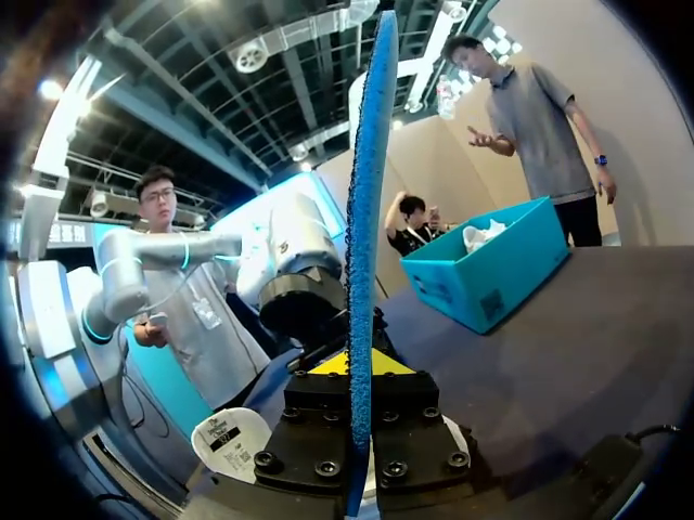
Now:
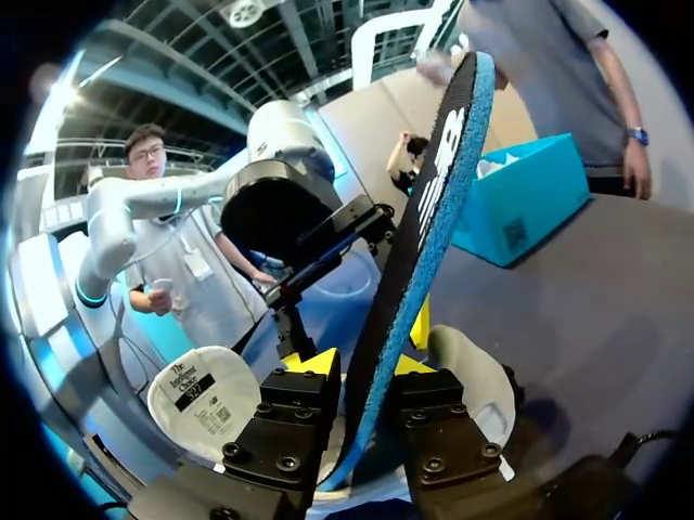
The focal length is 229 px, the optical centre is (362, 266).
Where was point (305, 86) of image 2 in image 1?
[304, 137]
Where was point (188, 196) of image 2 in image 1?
[194, 253]
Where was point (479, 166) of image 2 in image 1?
[465, 234]
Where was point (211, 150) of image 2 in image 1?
[212, 195]
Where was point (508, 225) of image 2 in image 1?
[484, 298]
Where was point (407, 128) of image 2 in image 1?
[400, 186]
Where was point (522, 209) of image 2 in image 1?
[498, 281]
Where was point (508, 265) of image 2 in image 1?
[485, 332]
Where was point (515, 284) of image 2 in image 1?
[490, 349]
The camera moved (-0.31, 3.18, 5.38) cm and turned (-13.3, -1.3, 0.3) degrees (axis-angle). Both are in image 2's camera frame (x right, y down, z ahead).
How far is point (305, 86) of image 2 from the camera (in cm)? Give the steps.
Match in image 1: (304, 137)
Lens distortion: too large to triangulate
Depth by eye ≈ 373.8 cm
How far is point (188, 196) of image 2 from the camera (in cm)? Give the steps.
Match in image 1: (194, 253)
Lens distortion: too large to triangulate
Depth by eye ≈ 46.2 cm
